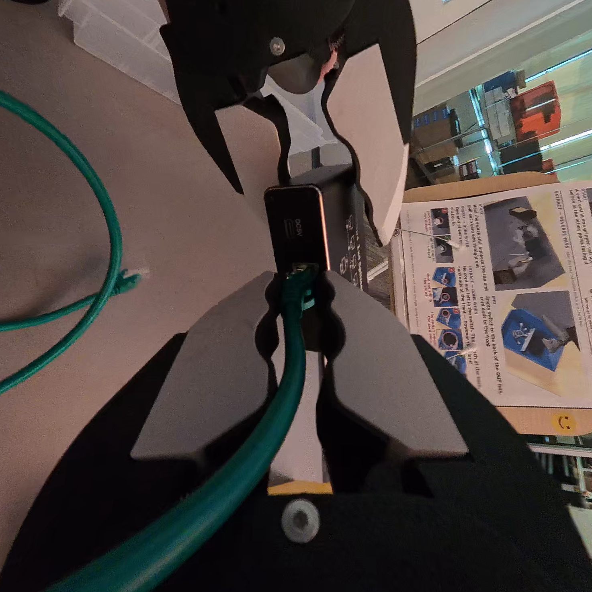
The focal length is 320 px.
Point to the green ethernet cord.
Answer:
[291, 351]

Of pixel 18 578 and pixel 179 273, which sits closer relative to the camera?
pixel 18 578

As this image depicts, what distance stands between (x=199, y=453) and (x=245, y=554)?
0.071 feet

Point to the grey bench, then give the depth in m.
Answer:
[23,201], 0.244 m

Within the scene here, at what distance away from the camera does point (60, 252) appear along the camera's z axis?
258 millimetres

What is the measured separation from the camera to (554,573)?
47 mm

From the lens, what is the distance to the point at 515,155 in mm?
3741

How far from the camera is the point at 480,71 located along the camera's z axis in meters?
2.887

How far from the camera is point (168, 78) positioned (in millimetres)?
326

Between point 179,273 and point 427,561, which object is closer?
point 427,561

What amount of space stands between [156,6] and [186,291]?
23.6 cm

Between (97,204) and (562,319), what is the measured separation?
520mm

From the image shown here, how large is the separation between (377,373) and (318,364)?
0.434 meters

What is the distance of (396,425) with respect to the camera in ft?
0.225

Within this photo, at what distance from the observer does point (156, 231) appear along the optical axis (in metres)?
0.324

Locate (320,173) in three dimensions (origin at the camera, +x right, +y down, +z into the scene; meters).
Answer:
(0.013, -0.064, 0.167)

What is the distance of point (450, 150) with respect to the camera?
3.448 m

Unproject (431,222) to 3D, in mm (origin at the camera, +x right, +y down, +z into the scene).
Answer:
(194, -106, 459)

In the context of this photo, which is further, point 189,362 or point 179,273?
point 179,273
